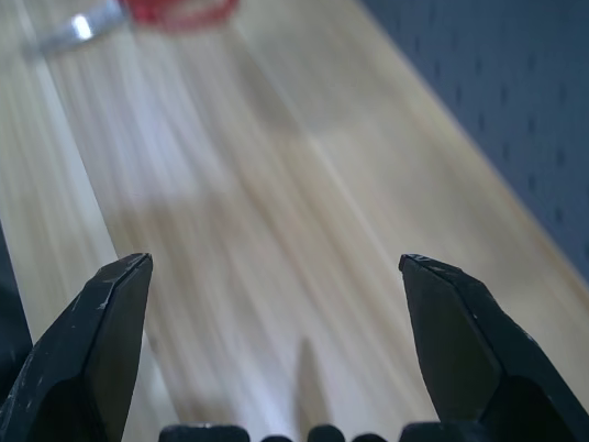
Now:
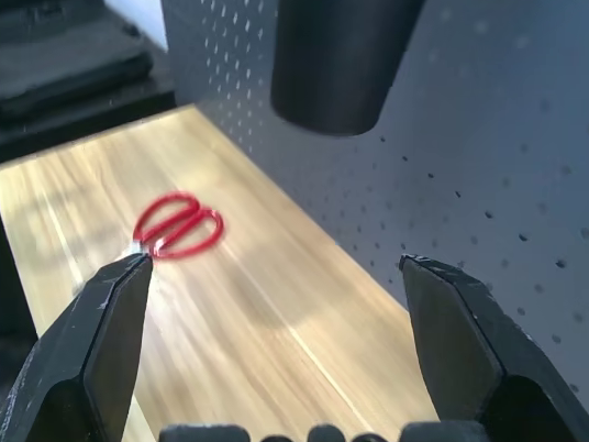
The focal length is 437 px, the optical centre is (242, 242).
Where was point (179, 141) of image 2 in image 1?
out of view
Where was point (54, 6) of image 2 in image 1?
out of view
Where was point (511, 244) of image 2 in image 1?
out of view
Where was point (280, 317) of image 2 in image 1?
[300, 120]
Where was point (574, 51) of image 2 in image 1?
out of view
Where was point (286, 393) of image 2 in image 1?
[293, 214]
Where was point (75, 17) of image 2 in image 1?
out of view
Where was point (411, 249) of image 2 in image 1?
[513, 35]
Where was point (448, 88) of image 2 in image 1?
out of view
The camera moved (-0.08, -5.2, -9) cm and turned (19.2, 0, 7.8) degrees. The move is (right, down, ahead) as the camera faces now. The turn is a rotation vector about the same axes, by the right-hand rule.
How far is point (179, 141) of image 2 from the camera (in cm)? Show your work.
In image 1: out of view, so can't triangulate
Depth by eye ≈ 57.7 cm
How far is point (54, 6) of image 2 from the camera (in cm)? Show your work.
In image 1: out of view, so can't triangulate
Depth by eye ≈ 125.9 cm
